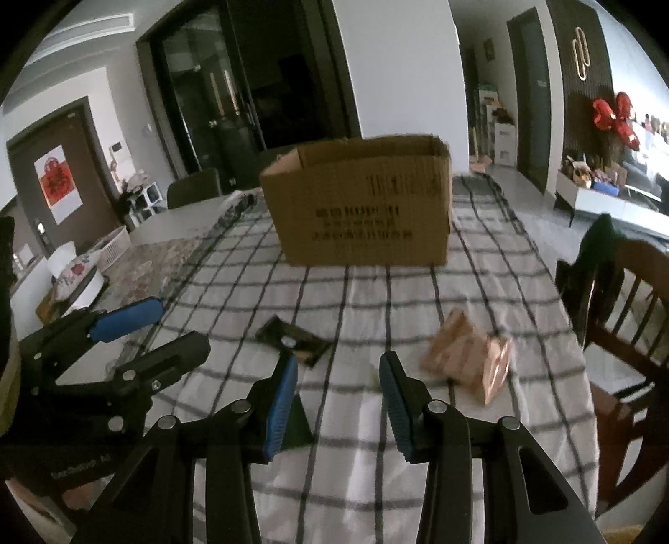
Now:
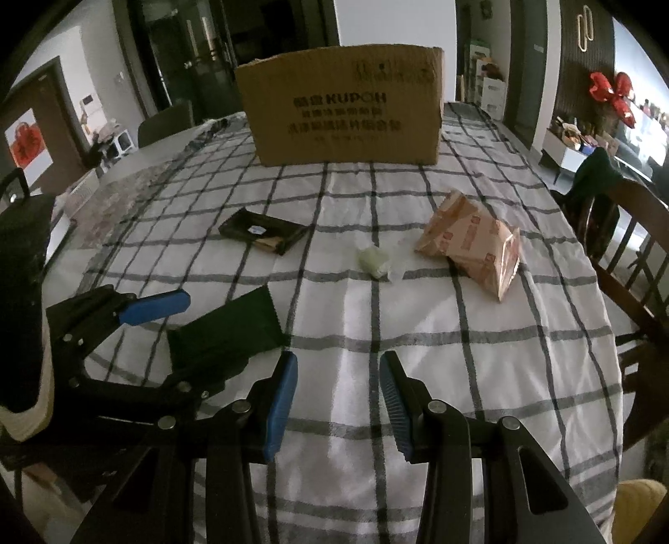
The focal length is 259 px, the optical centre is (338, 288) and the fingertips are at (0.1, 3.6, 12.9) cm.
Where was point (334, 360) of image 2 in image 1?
[350, 456]
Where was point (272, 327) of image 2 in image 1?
[304, 429]
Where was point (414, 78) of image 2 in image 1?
[423, 190]
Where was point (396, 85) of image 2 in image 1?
[407, 198]
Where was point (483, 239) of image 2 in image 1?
[474, 360]
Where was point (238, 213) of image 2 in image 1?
[271, 320]
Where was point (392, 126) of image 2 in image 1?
[405, 235]
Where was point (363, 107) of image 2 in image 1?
[378, 219]
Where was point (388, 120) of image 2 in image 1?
[401, 230]
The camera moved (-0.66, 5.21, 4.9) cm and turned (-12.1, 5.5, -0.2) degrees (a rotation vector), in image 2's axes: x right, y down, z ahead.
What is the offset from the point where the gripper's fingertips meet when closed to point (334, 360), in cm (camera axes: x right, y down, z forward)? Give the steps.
In image 1: (350, 456)
Lens distortion: too large to triangulate
Estimated depth: about 15.2 cm
Right of the camera: about -0.2 cm
Down from the camera: about 4.4 cm
From the fingertips = (right, down, depth) - fingertips = (-0.2, 4.4, 15.2) - (0.1, 3.6, 12.9) = (-0.3, 0.8, 2.3) cm
If I closed now, would that point be between the fingertips? no
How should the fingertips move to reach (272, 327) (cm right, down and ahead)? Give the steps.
In image 1: (304, 429)
Lens distortion: too large to triangulate
Estimated depth: about 16.3 cm
Right of the camera: about -4.3 cm
Down from the camera: about 2.5 cm
From the fingertips = (right, down, depth) - fingertips = (-4.3, 2.5, 16.3) - (0.1, 3.6, 12.9) = (-4.4, -1.1, 3.4) cm
If I closed now, would that point be between the fingertips? no
